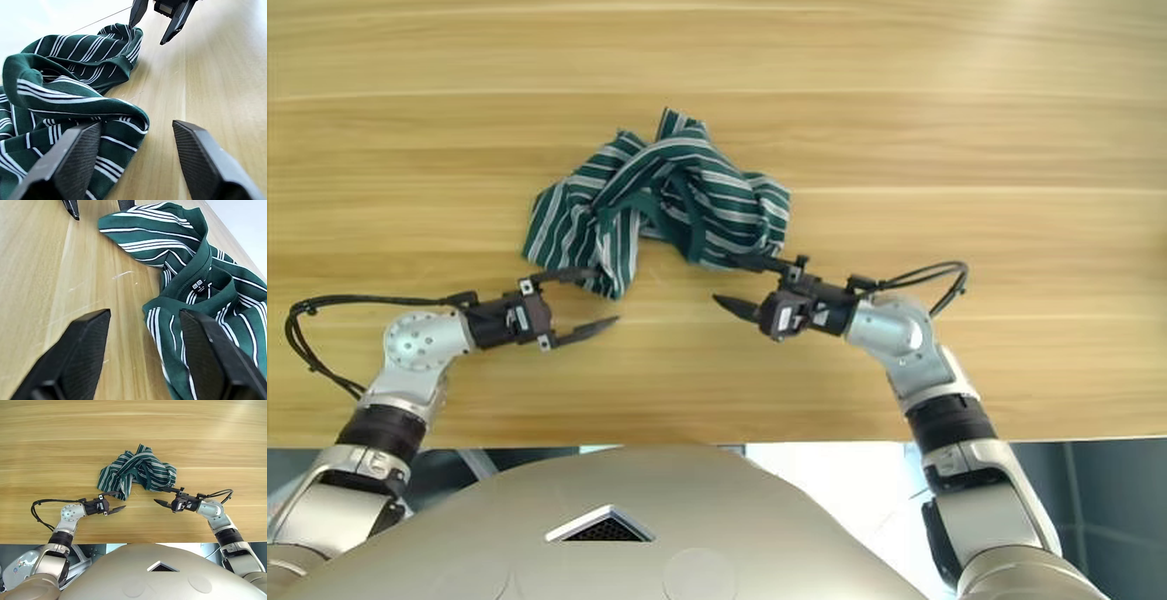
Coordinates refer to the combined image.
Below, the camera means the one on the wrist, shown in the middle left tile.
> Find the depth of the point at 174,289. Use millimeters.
213 millimeters.
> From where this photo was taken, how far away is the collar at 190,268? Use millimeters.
It's roughly 212 millimeters from the lens.
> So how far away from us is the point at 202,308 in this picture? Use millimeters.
I'd estimate 193 millimeters.
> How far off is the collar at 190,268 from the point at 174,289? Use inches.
~1.4 inches
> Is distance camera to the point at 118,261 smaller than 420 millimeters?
yes
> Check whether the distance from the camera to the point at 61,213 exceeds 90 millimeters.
yes
